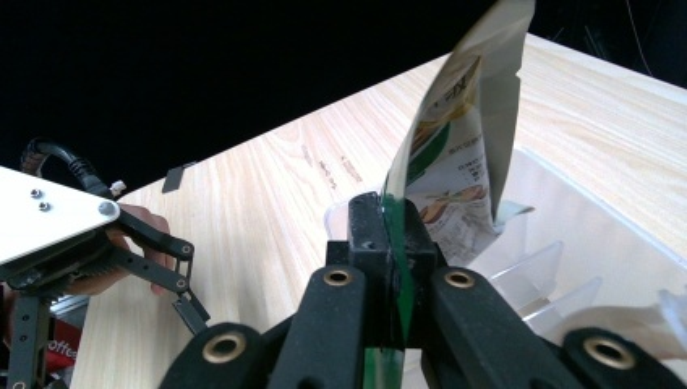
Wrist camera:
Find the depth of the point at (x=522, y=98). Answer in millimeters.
I'd say 389 millimeters.
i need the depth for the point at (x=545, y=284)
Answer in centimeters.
21.2 centimeters.
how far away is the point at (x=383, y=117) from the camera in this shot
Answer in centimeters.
Maybe 42.8 centimeters.
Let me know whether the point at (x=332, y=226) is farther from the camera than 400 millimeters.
nope
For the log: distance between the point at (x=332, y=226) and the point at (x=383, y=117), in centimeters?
Roughly 24.6 centimeters.
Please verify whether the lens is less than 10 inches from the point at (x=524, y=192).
yep
